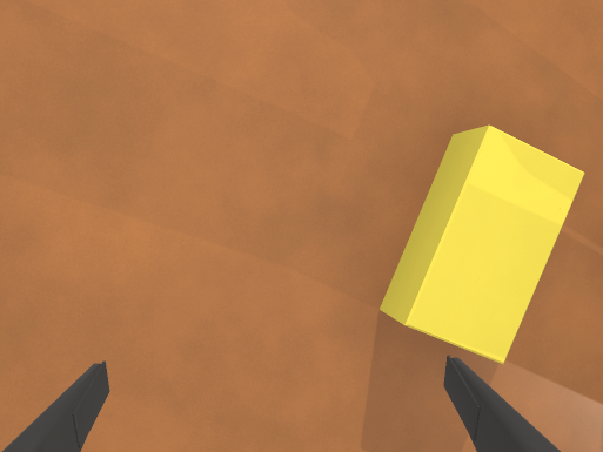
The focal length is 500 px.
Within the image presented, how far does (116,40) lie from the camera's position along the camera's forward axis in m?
0.217

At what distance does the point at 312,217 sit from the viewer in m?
0.238

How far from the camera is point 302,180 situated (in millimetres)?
236

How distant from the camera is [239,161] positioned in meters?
0.230

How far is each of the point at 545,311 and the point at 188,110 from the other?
0.205m

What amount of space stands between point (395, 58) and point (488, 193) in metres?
0.078

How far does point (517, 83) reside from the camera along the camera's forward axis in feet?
0.833

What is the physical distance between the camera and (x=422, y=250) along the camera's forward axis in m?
0.228

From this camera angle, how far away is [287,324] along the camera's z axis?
238mm

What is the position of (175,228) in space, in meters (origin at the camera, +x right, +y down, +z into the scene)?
(-0.057, 0.001, 0.226)

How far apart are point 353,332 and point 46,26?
0.632ft

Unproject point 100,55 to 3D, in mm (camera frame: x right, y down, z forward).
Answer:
(-86, -73, 217)

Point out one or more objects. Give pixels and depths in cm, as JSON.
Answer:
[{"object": "block", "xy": [482, 241], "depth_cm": 21.8}]

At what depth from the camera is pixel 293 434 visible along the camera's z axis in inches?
9.51
